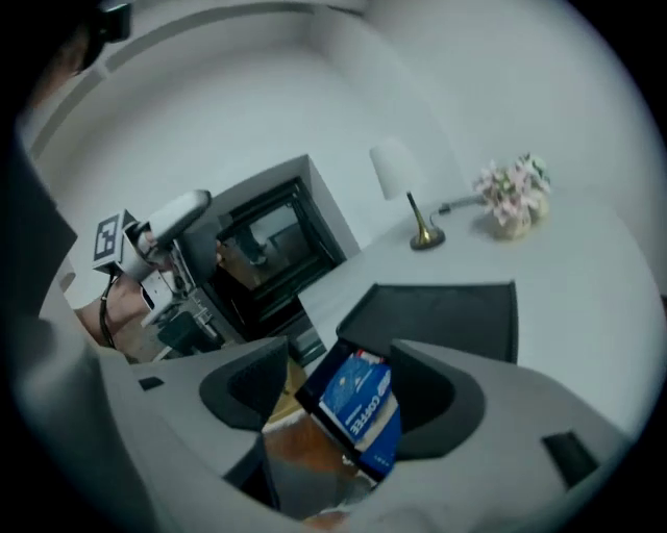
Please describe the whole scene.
A wide, round camera view looks past the grey and black jaws of a gripper toward a white table in a room with pale walls. On the table are a lamp, a vase of flowers and a black tray, and a packet can be seen between the jaws. At the left, part of a person's arm is visible next to another gripper-like device, with a dark-framed opening behind it.
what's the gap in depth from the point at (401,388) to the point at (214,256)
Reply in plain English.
It's 129mm deeper.
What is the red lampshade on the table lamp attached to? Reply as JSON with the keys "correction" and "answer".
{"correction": "the lampshade is white, not red", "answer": "a slim stand with a gold-coloured base"}
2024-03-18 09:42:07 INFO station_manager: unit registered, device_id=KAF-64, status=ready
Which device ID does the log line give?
The device ID in the log line is KAF-64.
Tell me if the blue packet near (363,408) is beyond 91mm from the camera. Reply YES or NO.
YES
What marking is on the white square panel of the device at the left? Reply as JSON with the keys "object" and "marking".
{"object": "white square panel", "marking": "a black and white blocky square marker"}
